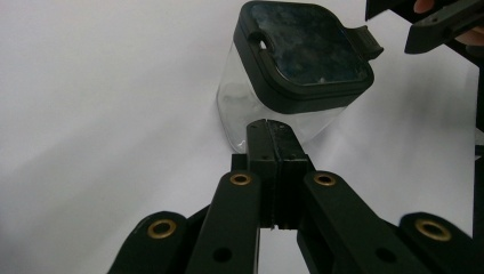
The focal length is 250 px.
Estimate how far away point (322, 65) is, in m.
0.138
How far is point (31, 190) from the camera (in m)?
0.145
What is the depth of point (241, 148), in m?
0.185
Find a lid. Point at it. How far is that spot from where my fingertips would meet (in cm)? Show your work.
Where the fingertips would meet: pixel (264, 141), depth ≈ 11.2 cm
Lid: pixel (305, 55), depth ≈ 13.8 cm
Forward = object depth − fingertip depth = 13.8 − 11.2 = 2.6 cm
Right of the fingertips ≈ 2.6 cm
Down from the fingertips ≈ -4.8 cm
Total distance = √(forward² + right² + down²) = √(2.6² + 2.6² + (-4.8)²) = 6.0 cm
